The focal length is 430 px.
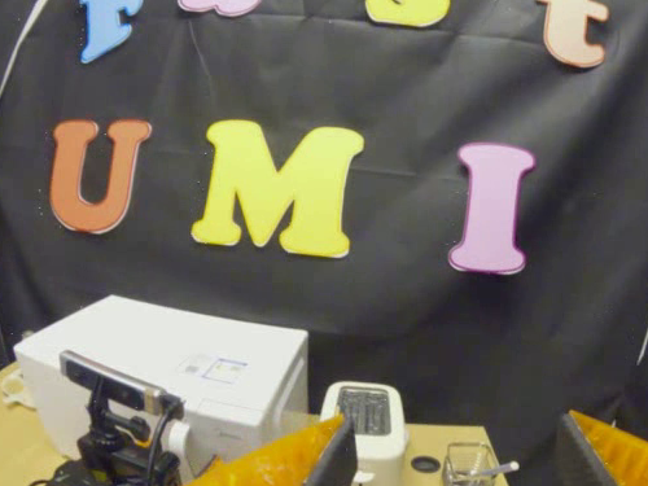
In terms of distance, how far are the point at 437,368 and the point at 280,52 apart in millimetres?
900

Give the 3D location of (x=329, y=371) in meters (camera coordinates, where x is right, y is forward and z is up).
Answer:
(0.002, 0.914, -0.330)

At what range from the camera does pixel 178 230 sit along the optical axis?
93.6 centimetres

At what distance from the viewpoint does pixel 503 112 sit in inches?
31.78

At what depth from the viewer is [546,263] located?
80.4 centimetres

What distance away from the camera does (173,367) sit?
0.524 m

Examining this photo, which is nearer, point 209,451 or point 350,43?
point 209,451

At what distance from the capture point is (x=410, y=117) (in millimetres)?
852

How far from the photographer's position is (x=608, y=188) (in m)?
0.762

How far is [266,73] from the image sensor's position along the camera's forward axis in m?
0.884

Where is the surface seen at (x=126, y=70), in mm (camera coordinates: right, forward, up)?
(-543, 885, 484)

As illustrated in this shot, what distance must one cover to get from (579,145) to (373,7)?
0.606m

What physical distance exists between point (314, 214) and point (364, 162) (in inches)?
6.56

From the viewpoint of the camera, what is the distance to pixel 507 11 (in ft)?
2.544

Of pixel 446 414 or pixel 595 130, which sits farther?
pixel 446 414

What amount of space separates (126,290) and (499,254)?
877 mm

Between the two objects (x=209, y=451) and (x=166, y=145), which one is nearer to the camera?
(x=209, y=451)

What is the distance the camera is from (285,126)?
89.5 cm

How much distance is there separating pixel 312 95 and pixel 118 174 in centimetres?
51.1

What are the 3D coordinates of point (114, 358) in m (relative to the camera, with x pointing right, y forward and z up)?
(-0.317, 0.525, -0.176)

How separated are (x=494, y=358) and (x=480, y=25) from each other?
888mm
